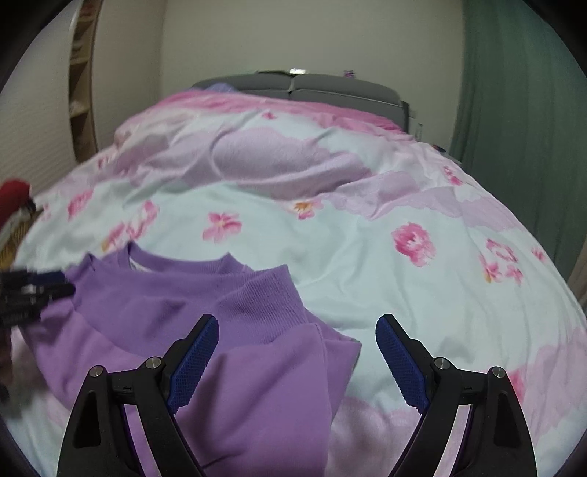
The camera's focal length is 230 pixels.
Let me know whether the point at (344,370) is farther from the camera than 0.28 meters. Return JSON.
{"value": false}
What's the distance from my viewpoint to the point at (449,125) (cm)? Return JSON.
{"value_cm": 153.4}
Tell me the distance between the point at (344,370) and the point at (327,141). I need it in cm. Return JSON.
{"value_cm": 33.2}
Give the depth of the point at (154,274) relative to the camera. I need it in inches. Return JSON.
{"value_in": 7.9}
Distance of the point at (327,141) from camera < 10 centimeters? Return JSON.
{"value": false}
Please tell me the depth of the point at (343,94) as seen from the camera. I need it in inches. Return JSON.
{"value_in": 53.9}
